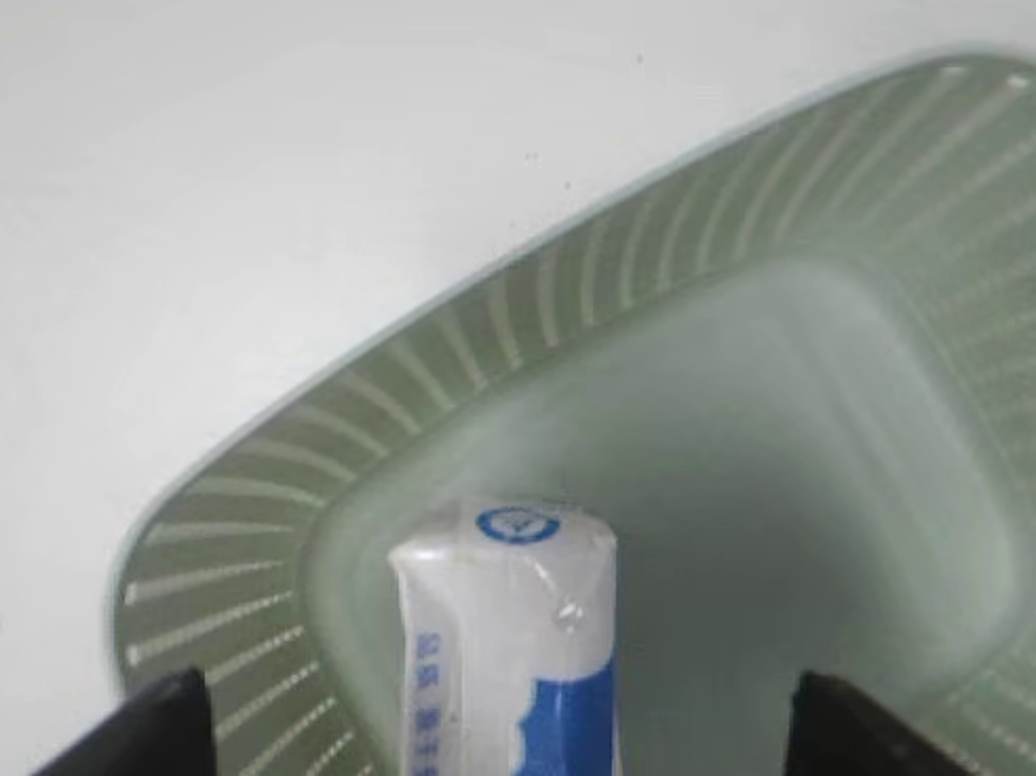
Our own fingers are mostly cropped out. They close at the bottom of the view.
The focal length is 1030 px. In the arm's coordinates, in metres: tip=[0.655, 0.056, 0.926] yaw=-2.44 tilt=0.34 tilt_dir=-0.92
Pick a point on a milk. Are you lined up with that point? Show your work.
Milk: at (505, 718)
Where the gripper would land: (488, 667)
Error right in the image ≈ 0.003 m
Error up in the image ≈ -0.009 m
Image right, in the arm's axes = (cos(yaw), sin(yaw)) = (cos(-2.44), sin(-2.44)) = (-0.764, -0.645)
Image up, in the arm's axes = (-sin(yaw), cos(yaw)) = (0.645, -0.764)
Move = error right × image right + error up × image up = 0.003 × (-0.764, -0.645) + (-0.009) × (0.645, -0.764) = (-0.008, 0.005) m
New position = tip + move = (0.655, 0.056) + (-0.008, 0.005) = (0.647, 0.061) m
Length of the move = √((-0.008)² + 0.005²) = 0.009 m
Lined up (within 0.02 m)? 0.009 < 0.02, so yes
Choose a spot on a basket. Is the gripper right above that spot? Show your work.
Basket: at (815, 254)
Where the gripper would land: (488, 667)
Error right in the image ≈ 0.085 m
Error up in the image ≈ 0.087 m
Image right, in the arm's axes = (cos(yaw), sin(yaw)) = (cos(-2.44), sin(-2.44)) = (-0.764, -0.645)
Image up, in the arm's axes = (-sin(yaw), cos(yaw)) = (0.645, -0.764)
Move = error right × image right + error up × image up = 0.085 × (-0.764, -0.645) + 0.087 × (0.645, -0.764) = (-0.009, -0.121) m
New position = tip + move = (0.655, 0.056) + (-0.009, -0.121) = (0.646, -0.065) m
Length of the move = √((-0.009)² + (-0.121)²) = 0.121 m
Lined up (within 0.02 m)? 0.121 ≥ 0.02, so no
